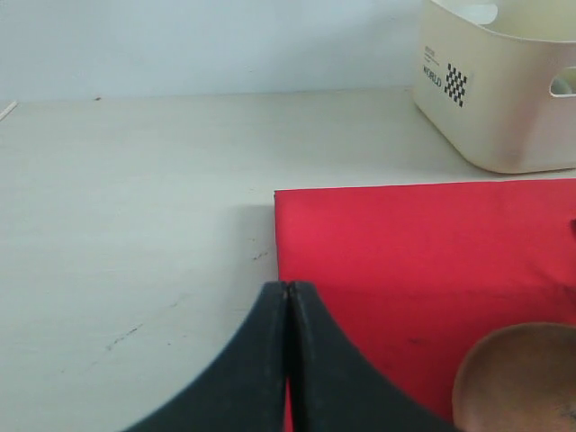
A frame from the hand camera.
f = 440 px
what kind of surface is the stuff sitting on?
It's on a pale, whitish tabletop with a few scuff marks.
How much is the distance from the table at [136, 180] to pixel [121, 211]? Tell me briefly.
They're about 5.4cm apart.
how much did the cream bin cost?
I can't tell its price from a photo.
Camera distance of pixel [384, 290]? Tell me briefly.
33.4cm.
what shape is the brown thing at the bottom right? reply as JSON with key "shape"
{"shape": "round"}
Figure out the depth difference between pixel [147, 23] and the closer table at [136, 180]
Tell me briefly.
11.3cm more distance.
